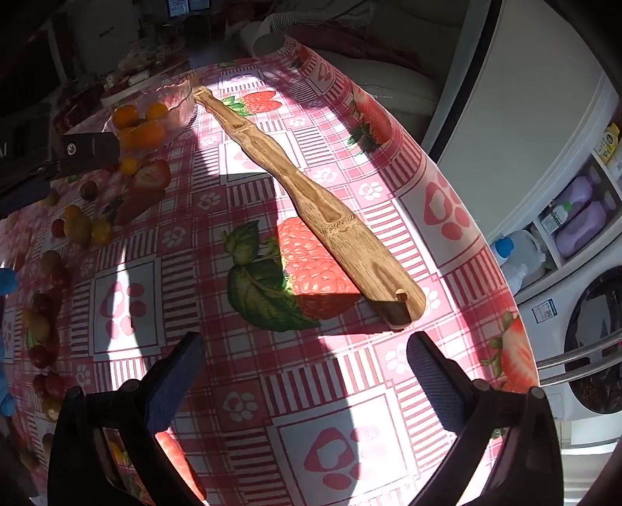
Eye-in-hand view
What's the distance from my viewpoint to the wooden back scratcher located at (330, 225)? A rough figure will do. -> Approximately 16 centimetres.
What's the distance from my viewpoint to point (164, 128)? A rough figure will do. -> Approximately 18 centimetres.
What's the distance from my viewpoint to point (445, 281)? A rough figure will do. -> Approximately 14 centimetres.
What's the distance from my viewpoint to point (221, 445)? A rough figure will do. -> Approximately 10 centimetres.
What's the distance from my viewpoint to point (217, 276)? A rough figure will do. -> Approximately 15 centimetres.
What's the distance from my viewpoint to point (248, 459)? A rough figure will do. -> Approximately 10 centimetres.
